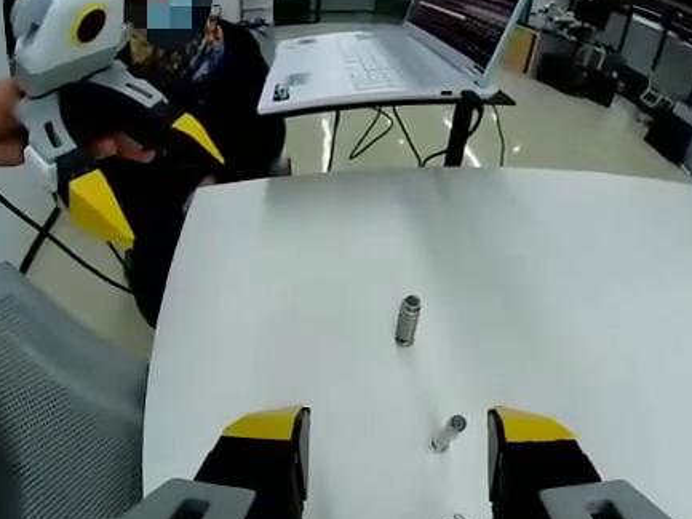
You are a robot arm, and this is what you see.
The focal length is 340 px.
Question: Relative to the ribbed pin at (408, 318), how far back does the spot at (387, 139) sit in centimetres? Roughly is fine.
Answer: Approximately 192 cm.

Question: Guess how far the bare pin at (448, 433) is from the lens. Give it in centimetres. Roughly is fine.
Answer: Approximately 18 cm.

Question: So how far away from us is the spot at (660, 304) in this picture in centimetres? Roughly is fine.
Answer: Approximately 29 cm.

